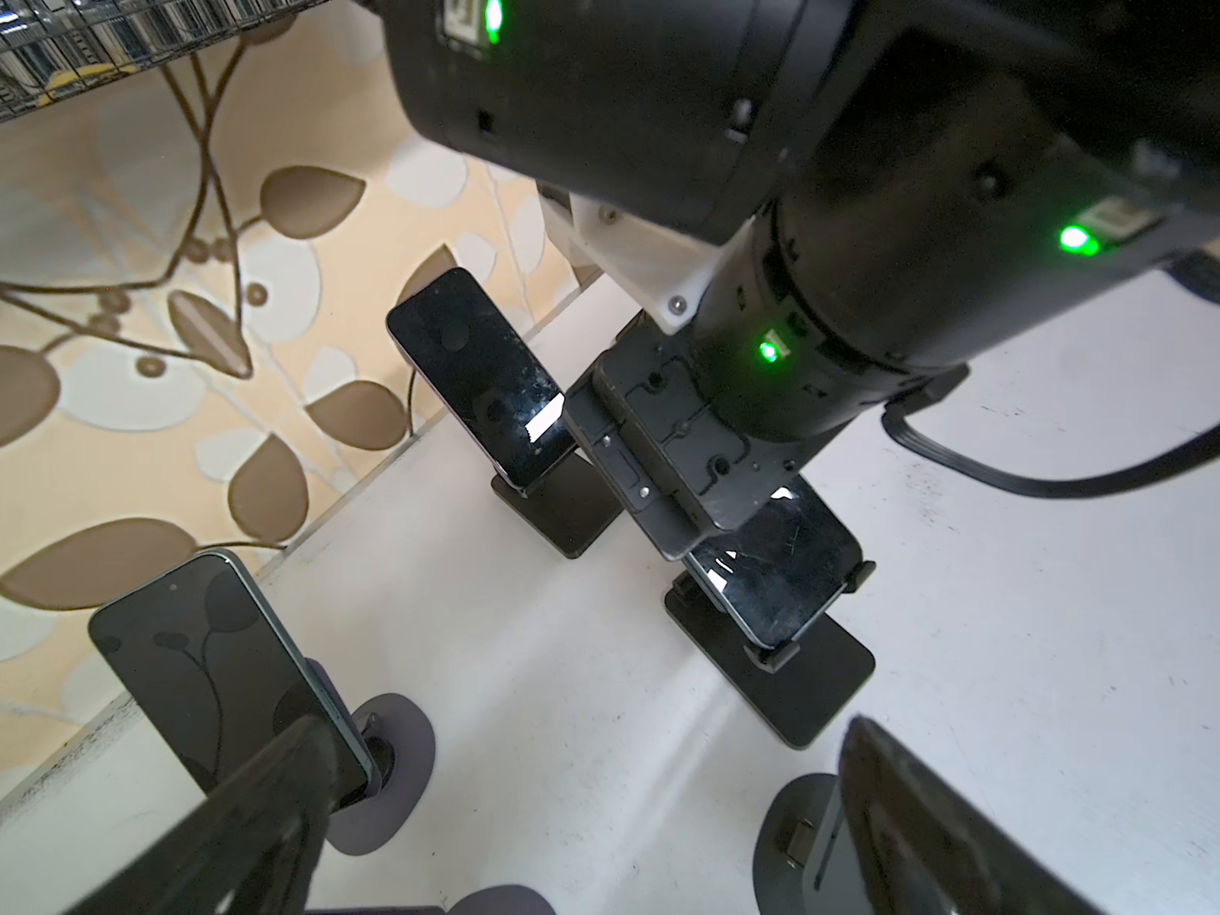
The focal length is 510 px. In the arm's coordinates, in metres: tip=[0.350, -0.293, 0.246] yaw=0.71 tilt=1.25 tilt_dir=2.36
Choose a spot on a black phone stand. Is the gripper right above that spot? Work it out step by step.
Black phone stand: pixel (393, 726)
Going straight down, the gripper lands at: (699, 902)
Offset right in the image ≈ -0.192 m
Offset up in the image ≈ 0.095 m
Image right, in the arm's axes = (cos(yaw), sin(yaw)) = (cos(0.71), sin(0.71)) = (0.758, 0.652)
Image up, in the arm's axes = (-sin(yaw), cos(yaw)) = (-0.652, 0.758)
Move = offset right · image right + offset up · image up = -0.192 · (0.758, 0.652) + 0.095 · (-0.652, 0.758) = (-0.207, -0.053) m
Goal = tip + move = (0.350, -0.293) + (-0.207, -0.053) = (0.143, -0.346) m
Length of the move = √((-0.207)² + (-0.053)²) = 0.214 m
Lined up (within 0.02 m)? 0.214 ≥ 0.02, so no
